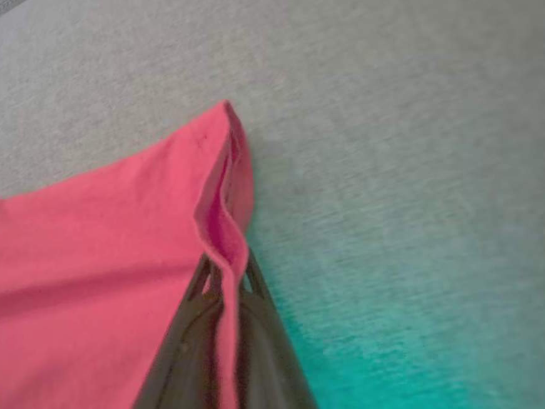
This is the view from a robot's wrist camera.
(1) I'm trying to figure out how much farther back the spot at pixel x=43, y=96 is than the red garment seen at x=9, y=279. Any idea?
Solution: 5.4 cm
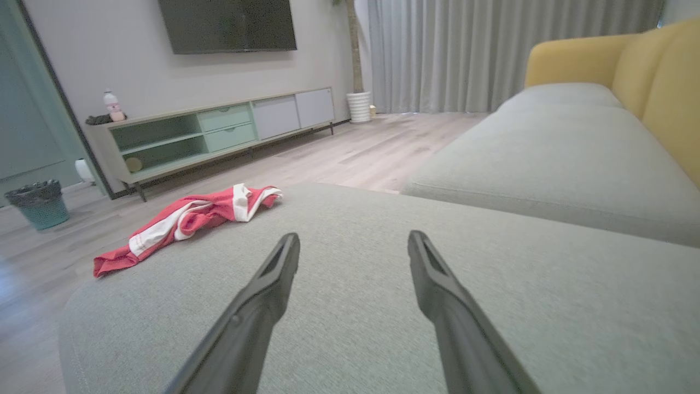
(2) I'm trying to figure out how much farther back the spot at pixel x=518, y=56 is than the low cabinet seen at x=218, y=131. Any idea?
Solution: 88.7 cm
